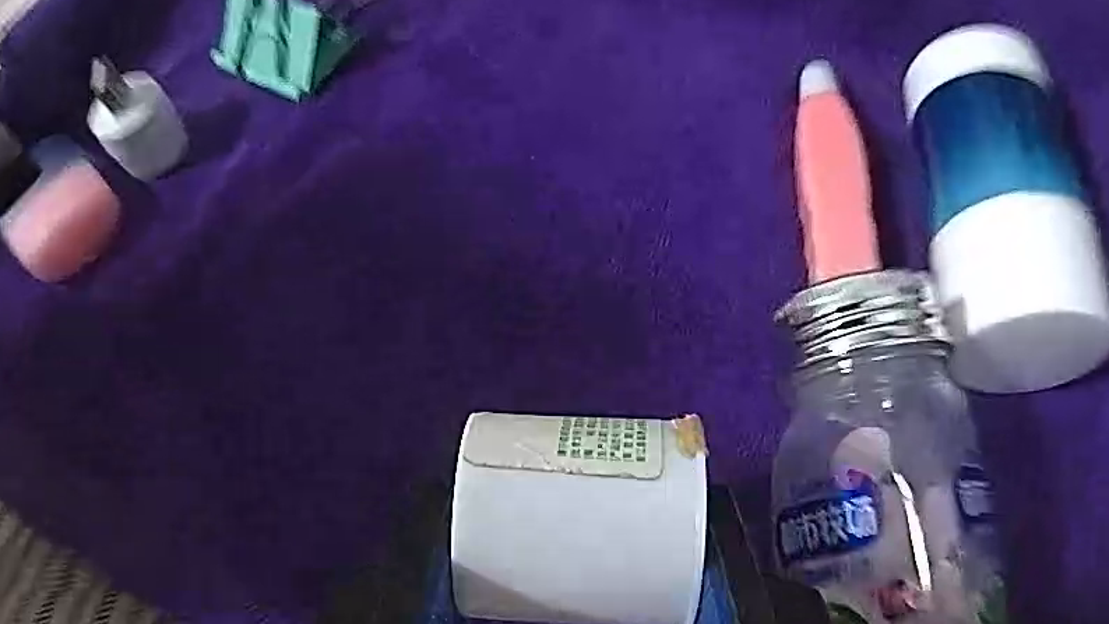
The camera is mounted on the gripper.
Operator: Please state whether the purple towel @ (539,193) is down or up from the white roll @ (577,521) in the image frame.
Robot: up
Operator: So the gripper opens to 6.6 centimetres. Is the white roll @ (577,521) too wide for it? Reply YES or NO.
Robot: NO
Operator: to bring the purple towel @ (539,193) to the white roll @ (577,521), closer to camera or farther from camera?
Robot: closer
